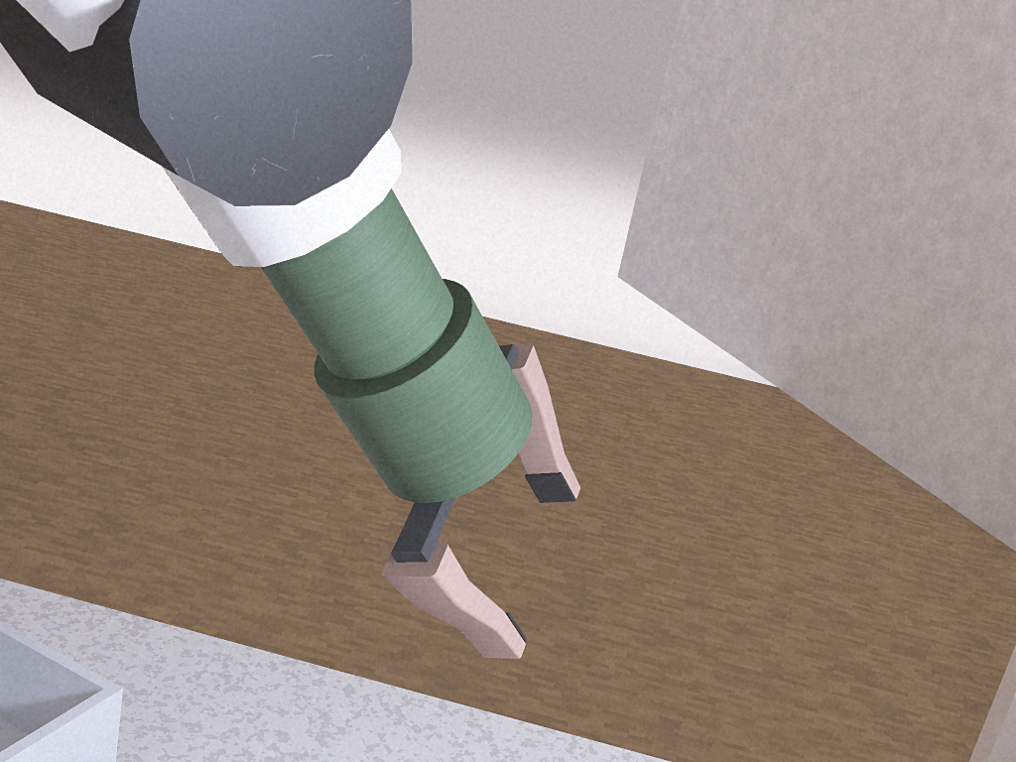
<question>Less than 20 ft from the camera: is that where the spot at pixel 244,506 is?
A. Yes
B. No</question>
<answer>A. Yes</answer>
<question>does the spot at pixel 847,338 sit closer to the lens than the spot at pixel 967,606 does
A. Yes
B. No</question>
<answer>B. No</answer>
<question>Compute the depth of the spot at pixel 224,106 in camera coordinates.
A. 0.5 ft
B. 1.1 ft
C. 1.7 ft
D. 0.7 ft</question>
<answer>B. 1.1 ft</answer>
<question>From where the camera stands, is the spot at pixel 388,110 or the spot at pixel 503,325 closer?
A. the spot at pixel 503,325
B. the spot at pixel 388,110</question>
<answer>B. the spot at pixel 388,110</answer>
<question>Say the depth of the spot at pixel 13,608.
A. 7.2 ft
B. 3.3 ft</question>
<answer>B. 3.3 ft</answer>
<question>In the actual world, the spot at pixel 224,106 is how far from the spot at pixel 244,506?
A. 5.0 ft
B. 9.7 ft
C. 2.5 ft
D. 18.9 ft</question>
<answer>B. 9.7 ft</answer>
